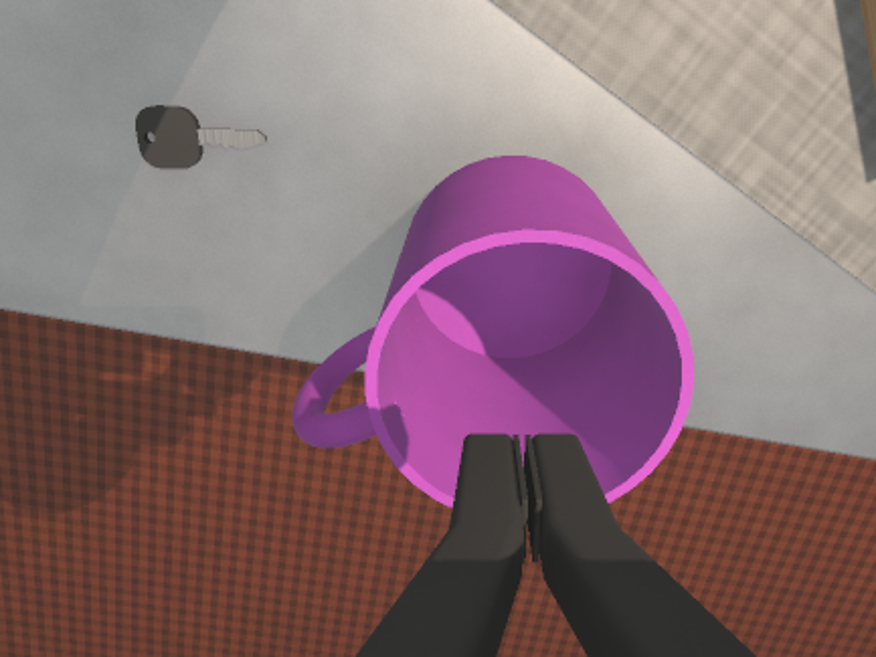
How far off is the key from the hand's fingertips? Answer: ~7.7 inches
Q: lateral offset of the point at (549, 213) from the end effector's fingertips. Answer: 0.5 inches to the right
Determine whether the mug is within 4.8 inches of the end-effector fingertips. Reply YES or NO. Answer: NO
